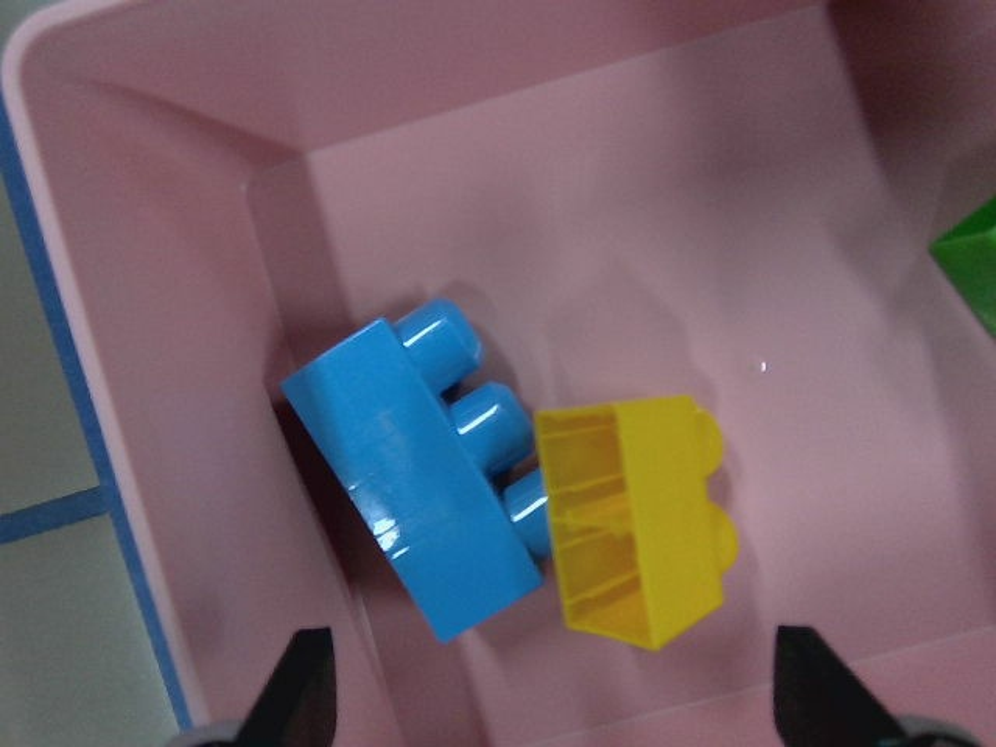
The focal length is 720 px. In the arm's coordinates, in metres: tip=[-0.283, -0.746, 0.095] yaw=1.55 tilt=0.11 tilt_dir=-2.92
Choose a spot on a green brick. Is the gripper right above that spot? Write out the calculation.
Green brick: pixel (962, 252)
Going straight down, the gripper lands at: (550, 566)
Gap right in the image ≈ 0.133 m
Gap up in the image ≈ 0.094 m
Image right, in the arm's axes = (cos(yaw), sin(yaw)) = (cos(1.55), sin(1.55)) = (0.021, 1.000)
Image up, in the arm's axes = (-sin(yaw), cos(yaw)) = (-1.000, 0.021)
Move = gap right × image right + gap up × image up = 0.133 × (0.021, 1.000) + 0.094 × (-1.000, 0.021) = (-0.091, 0.135) m
New position = tip + move = (-0.283, -0.746) + (-0.091, 0.135) = (-0.374, -0.611) m
Distance to move = √((-0.091)² + 0.135²) = 0.163 m
Lined up (within 0.02 m)? 0.163 ≥ 0.02, so no
